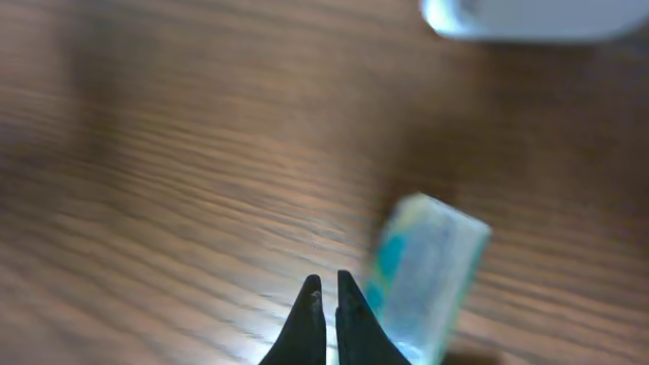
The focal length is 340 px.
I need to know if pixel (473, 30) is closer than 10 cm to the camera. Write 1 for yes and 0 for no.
0

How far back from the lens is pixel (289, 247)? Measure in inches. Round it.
Approximately 7 in.

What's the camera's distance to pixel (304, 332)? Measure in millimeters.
Pixel (304, 332) sits about 65 mm away.

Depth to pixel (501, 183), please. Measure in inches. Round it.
6 in from the camera.

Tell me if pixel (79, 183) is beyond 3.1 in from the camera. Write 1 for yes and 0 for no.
1

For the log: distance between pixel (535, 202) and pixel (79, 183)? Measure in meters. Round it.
0.24 m

